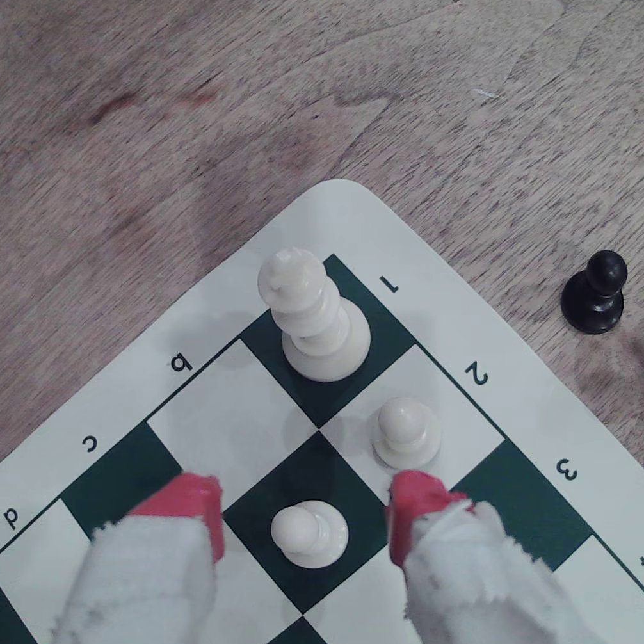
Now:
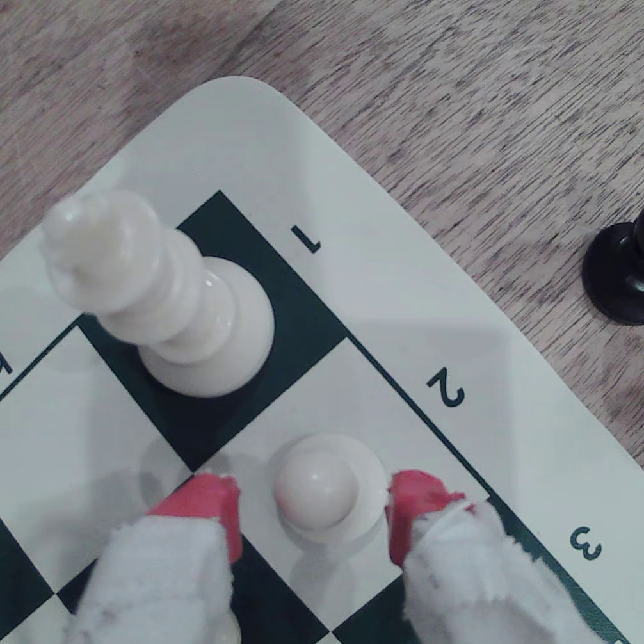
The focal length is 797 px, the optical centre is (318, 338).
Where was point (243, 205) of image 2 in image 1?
[348, 263]
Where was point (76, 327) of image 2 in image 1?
[239, 339]
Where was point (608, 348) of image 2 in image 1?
[578, 348]
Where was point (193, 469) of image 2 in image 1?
[317, 427]
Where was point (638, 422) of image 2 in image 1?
[598, 394]
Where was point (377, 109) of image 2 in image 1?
[431, 202]
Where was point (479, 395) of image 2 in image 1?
[497, 378]
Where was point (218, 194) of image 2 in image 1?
[332, 256]
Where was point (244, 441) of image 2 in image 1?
[352, 408]
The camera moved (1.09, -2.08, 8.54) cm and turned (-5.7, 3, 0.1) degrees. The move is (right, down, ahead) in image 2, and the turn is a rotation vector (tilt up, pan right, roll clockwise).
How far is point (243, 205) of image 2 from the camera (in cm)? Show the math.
Match in image 1: (348, 263)
Lens distortion: small
With the camera's turn undone = (348, 263) rotated by (5.7, -3, -0.1) degrees = (306, 182)
Disparity in x = 306 - 243 = 63 px
Pixels from centre = 306 - 318 = -12 px
Depth = (focal length * move right - pixels from centre * move ahead) / disparity = (797 * 1.09 - (-12) * 8.54) / 63 = (868.73 - (-102.48)) / 63 = 971.21 / 63 = 15.4 cm
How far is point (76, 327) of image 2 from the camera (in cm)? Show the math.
Match in image 1: (239, 339)
Lens distortion: too large to triangulate
Depth: about 14.7 cm
